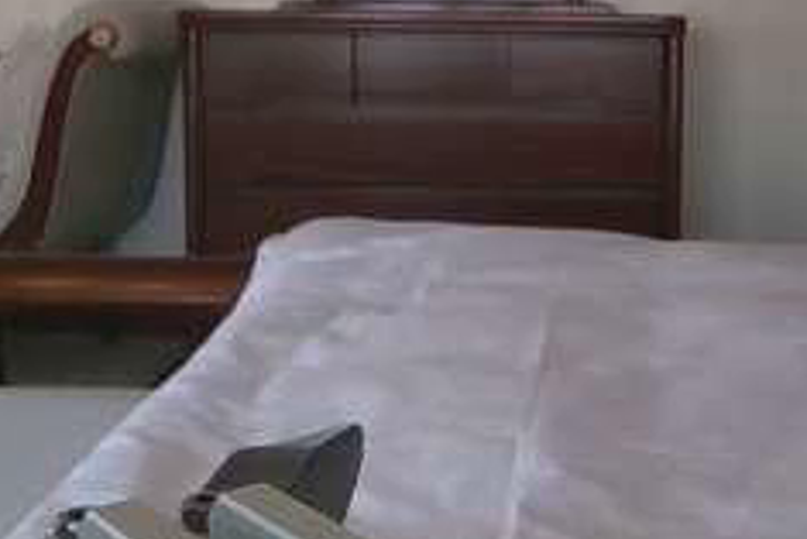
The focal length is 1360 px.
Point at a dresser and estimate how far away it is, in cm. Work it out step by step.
Pixel: (513, 115)
Edges: (185, 132), (683, 118)
Apparent span = √((683 − 185)² + (132 − 118)²) = 498 px
True span ≈ 113.6 cm
Depth = focal length × true span ÷ apparent span = 1360 × 113.6 ÷ 498 = 310.2 cm
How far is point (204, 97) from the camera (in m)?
3.08
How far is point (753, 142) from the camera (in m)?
3.60
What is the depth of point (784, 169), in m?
3.60
